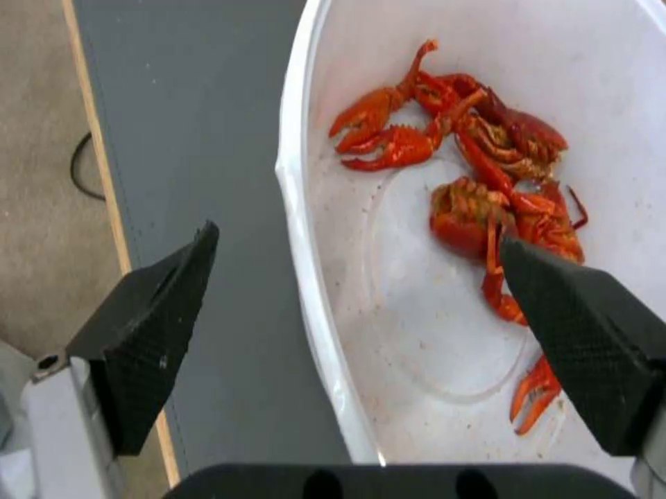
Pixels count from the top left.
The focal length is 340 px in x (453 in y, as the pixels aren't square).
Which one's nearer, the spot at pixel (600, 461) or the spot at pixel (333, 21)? the spot at pixel (333, 21)
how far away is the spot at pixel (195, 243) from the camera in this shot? 10 centimeters
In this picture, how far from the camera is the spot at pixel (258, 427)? 16 centimeters
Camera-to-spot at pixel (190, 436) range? 15 centimeters
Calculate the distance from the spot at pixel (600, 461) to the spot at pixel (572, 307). 15 centimeters
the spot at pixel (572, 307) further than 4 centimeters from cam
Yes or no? yes
